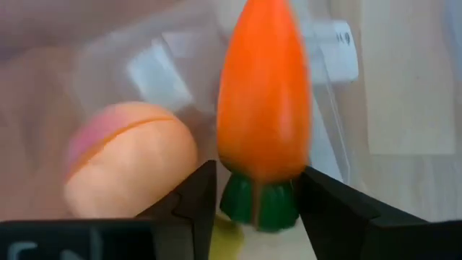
left or right: which way does the orange ball go to reach the orange toy carrot?
Right
So the gripper's too close to the orange ball — which way should it move in the image, up or down?
Down
